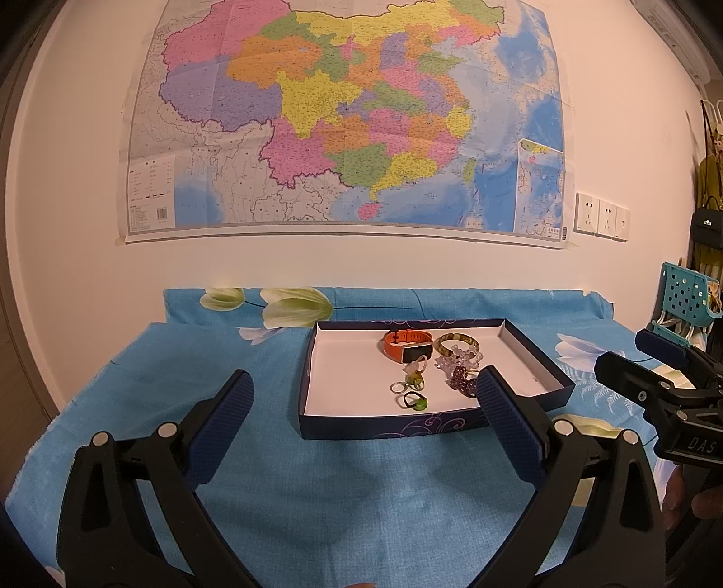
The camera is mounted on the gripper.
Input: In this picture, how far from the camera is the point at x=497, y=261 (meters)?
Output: 0.482m
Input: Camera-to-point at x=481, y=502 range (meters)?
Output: 0.153m
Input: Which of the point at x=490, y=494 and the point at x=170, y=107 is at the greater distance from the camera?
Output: the point at x=170, y=107
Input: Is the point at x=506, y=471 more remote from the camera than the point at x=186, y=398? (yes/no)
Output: no
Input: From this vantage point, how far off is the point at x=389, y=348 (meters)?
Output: 0.348m
